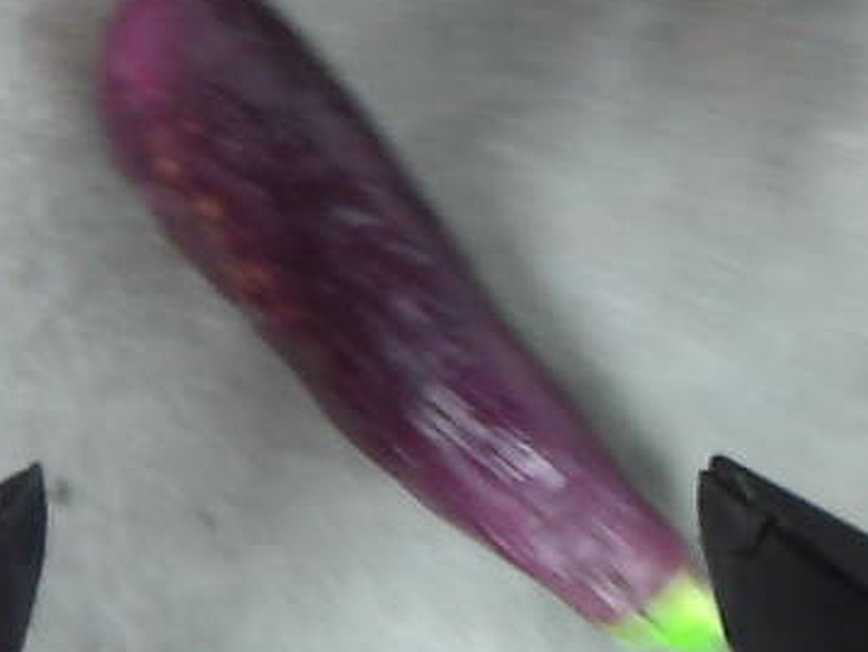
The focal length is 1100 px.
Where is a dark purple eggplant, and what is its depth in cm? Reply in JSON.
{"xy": [258, 163], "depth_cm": 18.5}
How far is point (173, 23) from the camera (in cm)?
18.5
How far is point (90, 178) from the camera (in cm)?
21.5
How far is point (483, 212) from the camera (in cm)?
22.7
